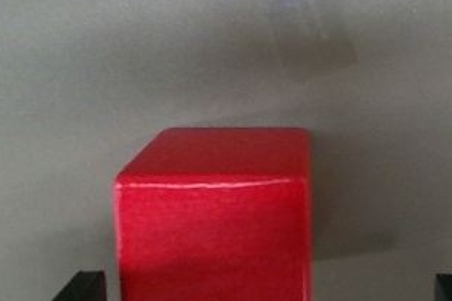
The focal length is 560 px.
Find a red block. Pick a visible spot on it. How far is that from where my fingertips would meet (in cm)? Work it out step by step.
Where the fingertips would meet: pixel (272, 286), depth ~ 16.4 cm
Red block: pixel (211, 199), depth ~ 13.7 cm
Forward = object depth - fingertip depth = 13.7 - 16.4 = -2.7 cm
Right of the fingertips ~ -1.3 cm
Down from the fingertips ~ -3.2 cm
Distance = sqrt(forward**2 + right**2 + down**2) = sqrt((-2.7)**2 + (-1.3)**2 + (-3.2)**2) = 4.4 cm
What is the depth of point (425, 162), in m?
0.19
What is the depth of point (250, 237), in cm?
13.8
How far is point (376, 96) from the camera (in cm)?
18.7
